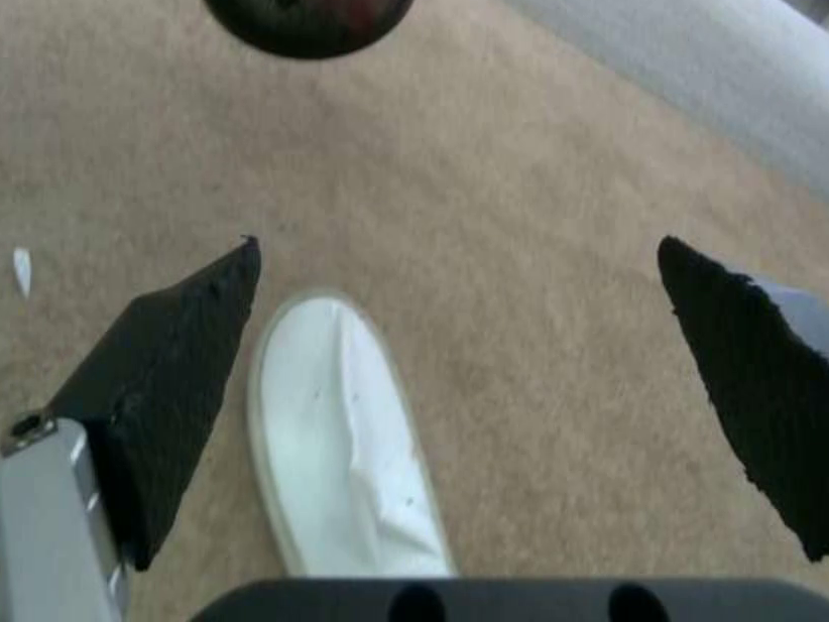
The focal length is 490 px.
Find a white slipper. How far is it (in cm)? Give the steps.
Location: (339, 462)
Edge pixels: (255, 469), (412, 425)
Apparent size = sqrt((412 - 255)**2 + (469 - 425)**2) = 163 px
Real size ~ 10.9 cm
Distance from the camera = focal length * real size / apparent size = 490 * 10.9 / 163 = 32.8 cm
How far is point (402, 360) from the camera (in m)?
0.402
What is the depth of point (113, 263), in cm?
34.3
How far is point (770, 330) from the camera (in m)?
0.089
